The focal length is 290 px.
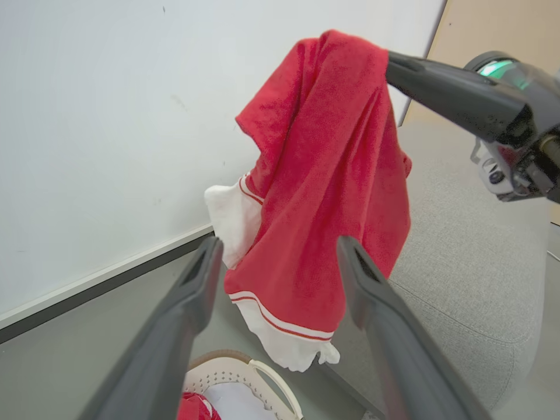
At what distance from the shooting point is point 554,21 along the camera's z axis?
1117 mm

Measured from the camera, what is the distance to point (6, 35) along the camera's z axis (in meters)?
0.379

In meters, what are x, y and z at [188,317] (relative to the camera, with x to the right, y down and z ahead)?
(-0.025, 0.029, 0.075)

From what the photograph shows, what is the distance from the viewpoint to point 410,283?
16.25 inches

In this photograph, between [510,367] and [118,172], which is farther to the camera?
[118,172]

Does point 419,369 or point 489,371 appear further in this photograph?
point 489,371

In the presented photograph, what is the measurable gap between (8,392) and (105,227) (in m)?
0.358

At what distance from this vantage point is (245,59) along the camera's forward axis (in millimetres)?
710

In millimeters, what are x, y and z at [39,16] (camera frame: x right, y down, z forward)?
(-354, -287, 398)

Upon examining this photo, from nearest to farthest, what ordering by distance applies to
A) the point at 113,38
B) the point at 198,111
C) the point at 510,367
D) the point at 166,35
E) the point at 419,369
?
1. the point at 419,369
2. the point at 510,367
3. the point at 113,38
4. the point at 166,35
5. the point at 198,111

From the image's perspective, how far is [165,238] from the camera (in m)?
0.773

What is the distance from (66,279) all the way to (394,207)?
2.333ft

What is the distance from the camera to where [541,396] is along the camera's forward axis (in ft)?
2.095

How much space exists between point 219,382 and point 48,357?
1.241 feet

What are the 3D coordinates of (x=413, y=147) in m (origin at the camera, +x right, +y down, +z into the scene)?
(0.368, -0.173, 0.796)

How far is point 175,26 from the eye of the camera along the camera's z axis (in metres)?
0.553

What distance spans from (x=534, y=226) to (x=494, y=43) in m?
1.167

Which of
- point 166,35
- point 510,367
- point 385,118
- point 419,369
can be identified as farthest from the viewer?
point 166,35

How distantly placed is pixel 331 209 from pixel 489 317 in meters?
0.363

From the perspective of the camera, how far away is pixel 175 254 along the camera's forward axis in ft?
2.690

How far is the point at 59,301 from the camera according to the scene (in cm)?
60.4

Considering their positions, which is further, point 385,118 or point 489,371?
point 489,371

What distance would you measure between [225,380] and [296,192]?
0.465 metres
